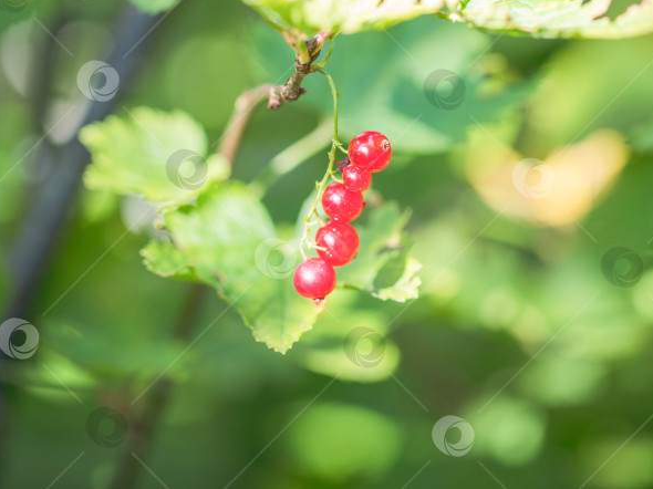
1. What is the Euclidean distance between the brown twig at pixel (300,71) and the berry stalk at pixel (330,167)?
About 2.1 centimeters
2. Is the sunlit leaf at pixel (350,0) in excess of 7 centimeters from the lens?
Yes
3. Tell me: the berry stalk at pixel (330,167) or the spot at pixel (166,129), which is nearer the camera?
The berry stalk at pixel (330,167)
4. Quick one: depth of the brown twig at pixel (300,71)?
About 16.5 centimeters
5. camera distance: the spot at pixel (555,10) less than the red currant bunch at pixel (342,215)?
Yes
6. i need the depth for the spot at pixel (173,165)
About 24.6 centimeters
